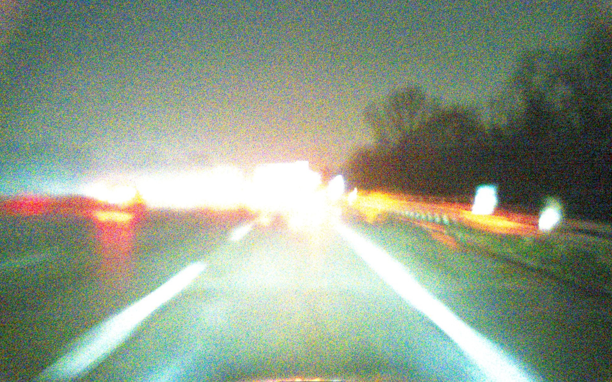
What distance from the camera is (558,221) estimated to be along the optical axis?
12.2 m

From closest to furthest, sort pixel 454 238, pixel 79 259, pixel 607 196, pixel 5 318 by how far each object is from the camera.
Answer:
pixel 5 318
pixel 79 259
pixel 454 238
pixel 607 196

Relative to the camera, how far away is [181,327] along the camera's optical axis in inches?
229

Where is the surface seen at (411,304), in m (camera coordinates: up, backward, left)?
(-1.54, -7.11, -1.39)

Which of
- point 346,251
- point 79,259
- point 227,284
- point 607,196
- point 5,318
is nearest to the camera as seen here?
point 5,318

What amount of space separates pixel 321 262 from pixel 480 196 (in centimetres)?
909

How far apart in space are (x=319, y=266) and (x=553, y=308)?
473 centimetres

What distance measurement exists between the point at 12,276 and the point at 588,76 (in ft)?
79.4

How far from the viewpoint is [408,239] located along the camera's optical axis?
17.2 m

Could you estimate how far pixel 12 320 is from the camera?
5.99 metres

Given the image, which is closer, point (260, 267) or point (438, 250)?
point (260, 267)

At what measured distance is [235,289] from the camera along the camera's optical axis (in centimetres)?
818

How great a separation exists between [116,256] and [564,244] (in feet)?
33.1

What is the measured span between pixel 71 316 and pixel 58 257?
5.78 m

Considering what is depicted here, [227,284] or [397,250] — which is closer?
[227,284]

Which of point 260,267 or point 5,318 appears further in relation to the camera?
point 260,267

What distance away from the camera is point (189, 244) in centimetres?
1426

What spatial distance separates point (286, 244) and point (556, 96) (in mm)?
22856

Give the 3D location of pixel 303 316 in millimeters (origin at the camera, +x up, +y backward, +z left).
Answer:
(-1545, -6484, 97)

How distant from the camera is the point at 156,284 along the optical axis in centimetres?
821

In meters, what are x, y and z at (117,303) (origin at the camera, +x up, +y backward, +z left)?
(-1.50, -7.01, 2.64)

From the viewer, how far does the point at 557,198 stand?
12222 millimetres

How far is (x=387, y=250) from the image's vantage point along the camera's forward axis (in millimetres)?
13460
